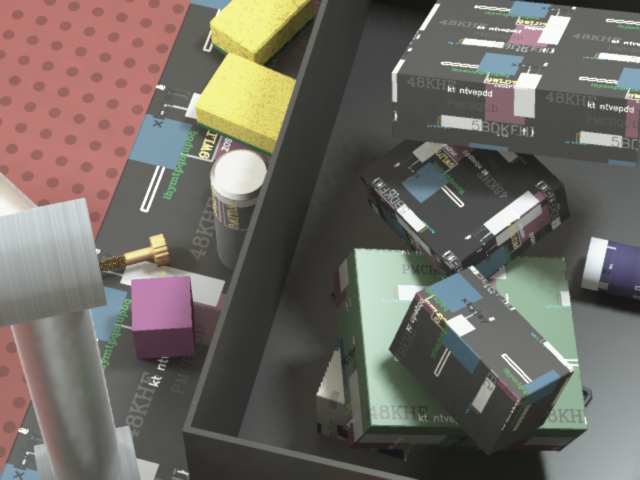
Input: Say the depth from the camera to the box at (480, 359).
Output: 1.7 m
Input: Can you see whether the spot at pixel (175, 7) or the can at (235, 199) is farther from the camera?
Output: the spot at pixel (175, 7)
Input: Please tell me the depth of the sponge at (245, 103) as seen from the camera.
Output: 2.0 m
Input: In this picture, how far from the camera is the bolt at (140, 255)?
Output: 2.0 m
